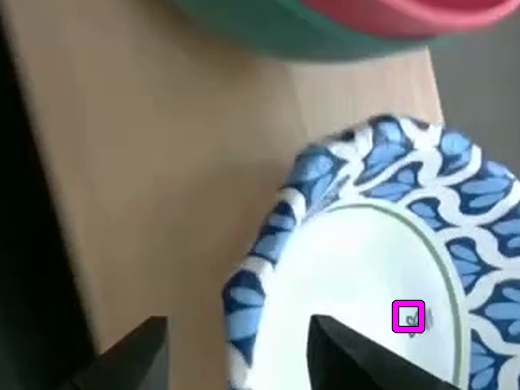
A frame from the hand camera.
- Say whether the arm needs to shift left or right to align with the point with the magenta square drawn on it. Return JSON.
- {"answer": "right"}
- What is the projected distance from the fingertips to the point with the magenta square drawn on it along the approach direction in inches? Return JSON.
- {"answer_in": 4.0}
